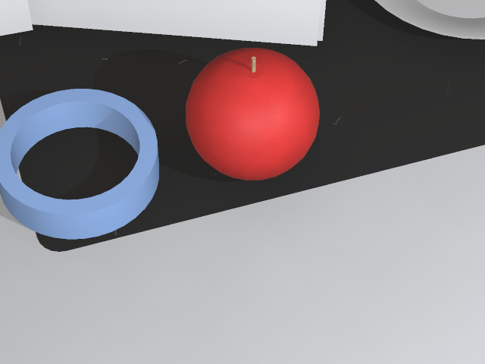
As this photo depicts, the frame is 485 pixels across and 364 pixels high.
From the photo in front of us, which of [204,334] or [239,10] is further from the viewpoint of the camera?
[239,10]

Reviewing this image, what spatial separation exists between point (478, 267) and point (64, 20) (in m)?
0.320

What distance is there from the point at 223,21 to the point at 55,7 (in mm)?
112

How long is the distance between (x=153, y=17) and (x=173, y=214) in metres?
0.153

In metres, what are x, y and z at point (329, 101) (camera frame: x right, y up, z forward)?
(0.056, 0.052, 0.748)

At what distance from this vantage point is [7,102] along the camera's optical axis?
0.744 m

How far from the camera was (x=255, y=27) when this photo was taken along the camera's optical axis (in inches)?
30.35

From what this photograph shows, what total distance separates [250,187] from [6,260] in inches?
5.90

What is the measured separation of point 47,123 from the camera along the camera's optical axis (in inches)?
28.33

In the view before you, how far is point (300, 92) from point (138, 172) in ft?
0.344

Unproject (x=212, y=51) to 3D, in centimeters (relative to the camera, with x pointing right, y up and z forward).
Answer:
(-2.0, 8.6, 77.4)

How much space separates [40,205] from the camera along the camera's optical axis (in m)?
0.663

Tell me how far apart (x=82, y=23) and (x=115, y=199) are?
169mm

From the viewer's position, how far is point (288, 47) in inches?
30.61

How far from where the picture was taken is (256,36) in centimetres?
77.7

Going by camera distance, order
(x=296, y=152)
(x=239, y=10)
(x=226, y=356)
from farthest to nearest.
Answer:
(x=239, y=10) > (x=296, y=152) > (x=226, y=356)

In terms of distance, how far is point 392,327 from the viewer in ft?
2.112

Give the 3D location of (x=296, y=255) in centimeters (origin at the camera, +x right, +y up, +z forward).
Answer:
(3.1, -4.3, 67.3)

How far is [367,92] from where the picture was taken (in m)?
0.753

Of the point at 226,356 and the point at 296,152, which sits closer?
the point at 226,356

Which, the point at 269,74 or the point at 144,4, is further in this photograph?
the point at 144,4

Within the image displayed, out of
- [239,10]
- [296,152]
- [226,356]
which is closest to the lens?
[226,356]

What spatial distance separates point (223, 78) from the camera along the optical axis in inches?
26.08
